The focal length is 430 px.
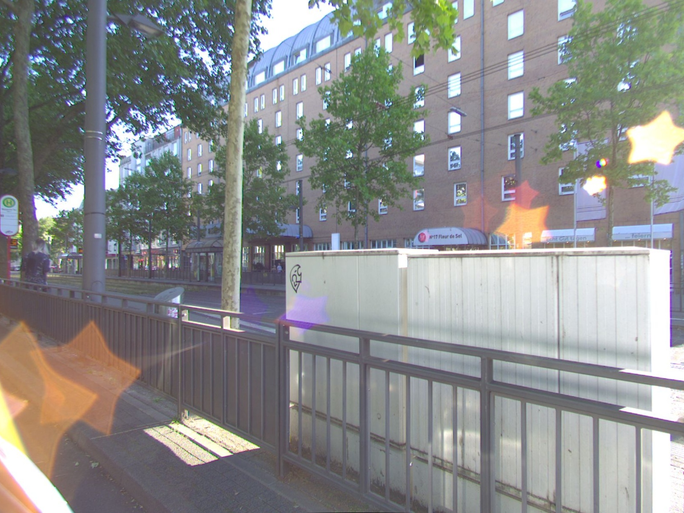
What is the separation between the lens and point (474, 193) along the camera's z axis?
102ft

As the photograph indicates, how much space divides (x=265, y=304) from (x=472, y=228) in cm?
1847

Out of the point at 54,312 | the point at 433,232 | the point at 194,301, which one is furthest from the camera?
the point at 433,232

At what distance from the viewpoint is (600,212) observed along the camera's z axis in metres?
20.8

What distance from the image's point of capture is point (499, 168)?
29646 millimetres

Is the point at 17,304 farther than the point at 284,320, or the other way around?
the point at 284,320

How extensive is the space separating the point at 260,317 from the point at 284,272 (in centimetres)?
1072

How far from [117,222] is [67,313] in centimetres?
4396

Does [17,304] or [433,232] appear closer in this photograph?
[17,304]

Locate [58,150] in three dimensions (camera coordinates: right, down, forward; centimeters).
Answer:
(-1303, -476, 2026)

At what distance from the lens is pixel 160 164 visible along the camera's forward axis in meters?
39.3

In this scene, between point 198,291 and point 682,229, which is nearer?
point 682,229

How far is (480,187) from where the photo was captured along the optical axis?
3068 centimetres

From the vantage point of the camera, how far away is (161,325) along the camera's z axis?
9.83 metres

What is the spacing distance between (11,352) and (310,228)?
37.8 metres

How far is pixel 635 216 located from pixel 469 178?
439 inches

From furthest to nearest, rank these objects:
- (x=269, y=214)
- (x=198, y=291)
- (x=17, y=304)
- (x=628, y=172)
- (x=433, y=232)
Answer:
1. (x=269, y=214)
2. (x=433, y=232)
3. (x=198, y=291)
4. (x=628, y=172)
5. (x=17, y=304)

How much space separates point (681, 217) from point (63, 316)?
27.4m

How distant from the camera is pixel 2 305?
10.2 metres

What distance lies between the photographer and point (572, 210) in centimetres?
2609

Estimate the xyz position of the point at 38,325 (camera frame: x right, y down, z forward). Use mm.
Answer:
(-5279, 1176, 7696)

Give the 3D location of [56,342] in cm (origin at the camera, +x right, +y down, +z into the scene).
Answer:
(-435, 127, 672)

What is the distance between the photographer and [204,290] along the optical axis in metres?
27.9
